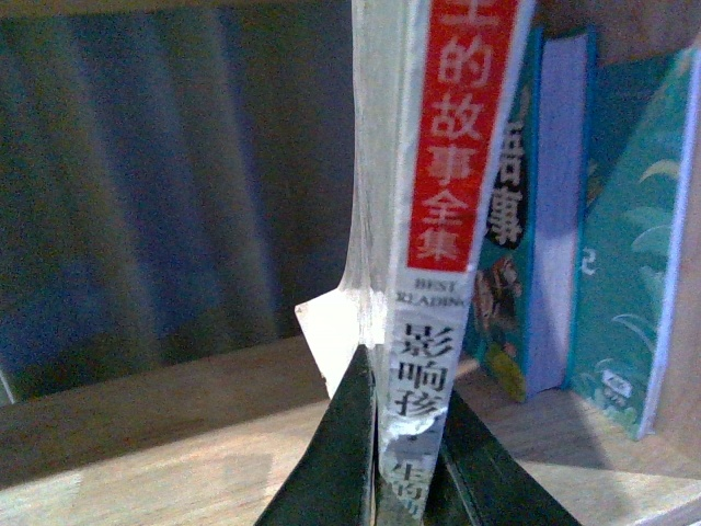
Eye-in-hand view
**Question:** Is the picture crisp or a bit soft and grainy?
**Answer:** A bit soft and grainy

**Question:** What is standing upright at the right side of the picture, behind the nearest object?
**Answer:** Those are books standing upright.

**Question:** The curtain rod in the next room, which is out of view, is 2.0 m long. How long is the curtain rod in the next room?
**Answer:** 2.0 m

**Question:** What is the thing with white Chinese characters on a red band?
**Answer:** A book's spine

**Question:** i need the depth for the point at pixel (x=165, y=439)
**Answer:** 0.342 meters

**Question:** Can you see whether the surface at (x=517, y=265) or the surface at (x=223, y=130) is farther from the camera?
**Answer:** The surface at (x=223, y=130)

